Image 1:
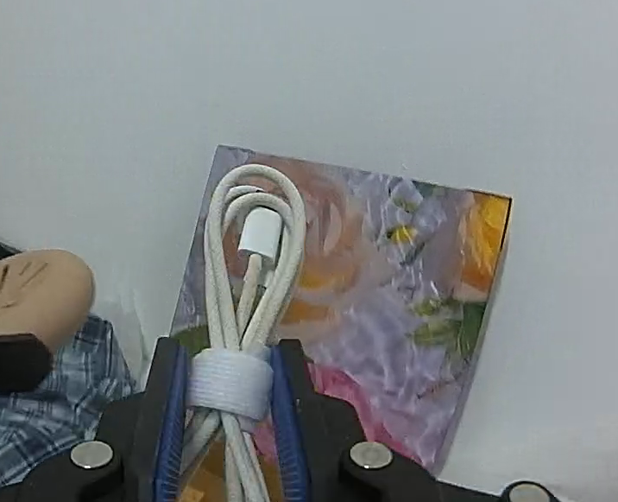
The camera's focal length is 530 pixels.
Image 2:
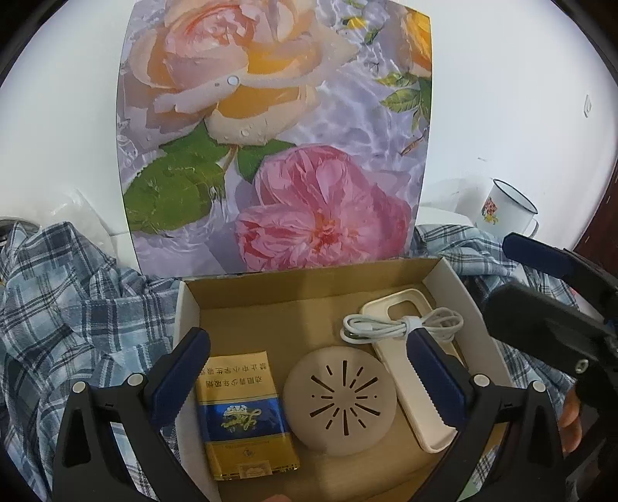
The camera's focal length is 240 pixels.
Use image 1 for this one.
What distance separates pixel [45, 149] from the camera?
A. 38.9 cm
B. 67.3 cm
B. 67.3 cm
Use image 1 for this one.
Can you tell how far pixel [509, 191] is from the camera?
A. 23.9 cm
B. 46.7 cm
B. 46.7 cm
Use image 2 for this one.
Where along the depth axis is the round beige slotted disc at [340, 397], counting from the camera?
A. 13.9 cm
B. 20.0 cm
A. 13.9 cm
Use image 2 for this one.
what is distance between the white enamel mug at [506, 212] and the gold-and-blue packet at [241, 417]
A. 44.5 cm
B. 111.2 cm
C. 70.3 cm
A. 44.5 cm
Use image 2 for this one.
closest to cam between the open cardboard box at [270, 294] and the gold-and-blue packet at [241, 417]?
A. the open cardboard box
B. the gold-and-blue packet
B. the gold-and-blue packet
